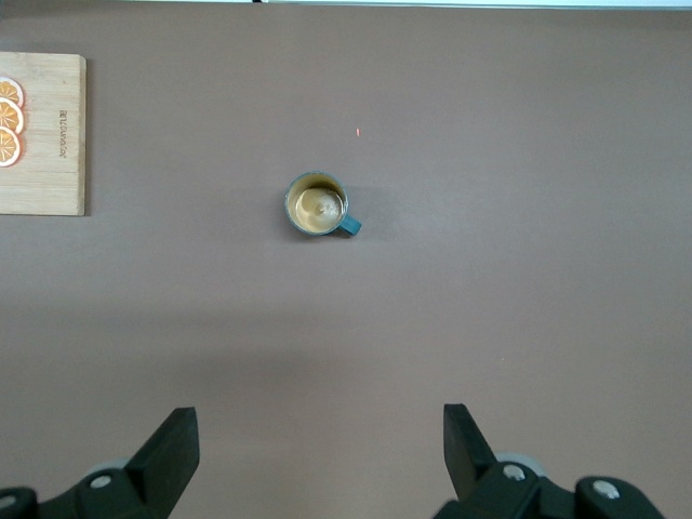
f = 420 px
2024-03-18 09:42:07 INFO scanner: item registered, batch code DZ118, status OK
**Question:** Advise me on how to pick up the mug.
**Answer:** Grip its handle and keep it upright.

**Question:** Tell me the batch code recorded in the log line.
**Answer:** The batch code is DZ118.

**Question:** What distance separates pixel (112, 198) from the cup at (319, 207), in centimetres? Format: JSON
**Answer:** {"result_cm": 32}

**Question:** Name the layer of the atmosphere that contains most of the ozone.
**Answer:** The stratosphere

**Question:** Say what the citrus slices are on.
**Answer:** The wooden board

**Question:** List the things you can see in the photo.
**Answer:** A mug, a wooden board with citrus slices pictured on it, and dark gripper fingers are visible over a plain surface.

